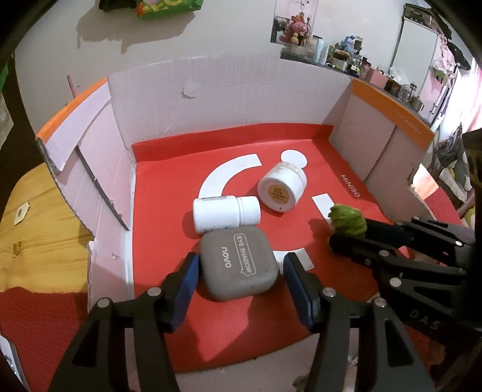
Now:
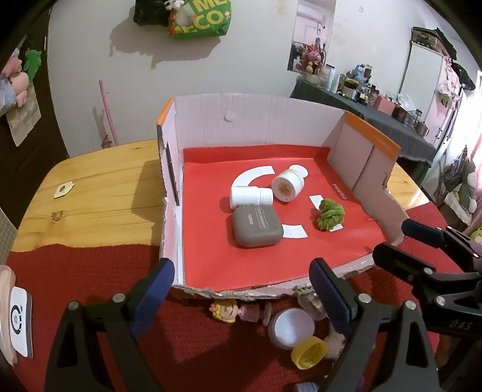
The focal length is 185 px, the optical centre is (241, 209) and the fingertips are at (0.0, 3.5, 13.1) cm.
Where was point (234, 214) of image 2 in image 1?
[202, 247]
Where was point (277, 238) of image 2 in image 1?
[270, 283]
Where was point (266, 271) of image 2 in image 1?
[254, 334]
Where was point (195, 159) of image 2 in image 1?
[150, 156]
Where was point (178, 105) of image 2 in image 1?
[116, 83]
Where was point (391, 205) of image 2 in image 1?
[418, 207]
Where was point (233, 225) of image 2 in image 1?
[201, 268]
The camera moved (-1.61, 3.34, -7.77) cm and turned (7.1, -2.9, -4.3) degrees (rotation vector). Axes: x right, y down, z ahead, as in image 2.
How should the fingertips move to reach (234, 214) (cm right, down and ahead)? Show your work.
Same point in image 1: (202, 247)
Lens distortion: small
Without the rotation = (202, 247) rotated by (-7.1, 2.9, 4.3) degrees = (207, 268)
Disparity in y = 268 − 214 = 54 px
Pixels from centre = 268 − 209 = 59 px
Depth = (focal length × move down − pixels from centre × move ahead) ÷ disparity = (185 × 3.34 − 59 × (-7.77)) ÷ 54 = (617.9 − (-458.43)) ÷ 54 = 1076.33 ÷ 54 = 19.9 cm
Right of the camera = (x − centre x) × depth ÷ focal length = (234 − 241) × 19.9 ÷ 185 = -0.8 cm
Down from the camera = (y − centre y) × depth ÷ focal length = (214 − 209) × 19.9 ÷ 185 = 0.5 cm
Offset = (right, down, depth) − fingertips = (-0.8, 0.5, 19.9) − (0.0, 3.5, 13.1) = (-0.8, -3.0, 6.8) cm
Between the fingers? no
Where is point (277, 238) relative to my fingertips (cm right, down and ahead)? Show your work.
Same point in image 1: (270, 283)
Lens distortion: small
Without the rotation = (270, 283) rotated by (-7.1, 2.9, 4.3) degrees = (275, 314)
Disparity in y = 314 − 238 = 76 px
Pixels from centre = 314 − 209 = 105 px
Depth = (focal length × move down − pixels from centre × move ahead) ÷ disparity = (185 × 3.34 − 105 × (-7.77)) ÷ 76 = (617.9 − (-815.85)) ÷ 76 = 1433.75 ÷ 76 = 18.9 cm
Right of the camera ≈ 3.8 cm
Down from the camera ≈ 3.1 cm
Offset = (right, down, depth) − fingertips = (3.8, 3.1, 18.9) − (0.0, 3.5, 13.1) = (3.8, -0.4, 5.8) cm
Between the fingers? no
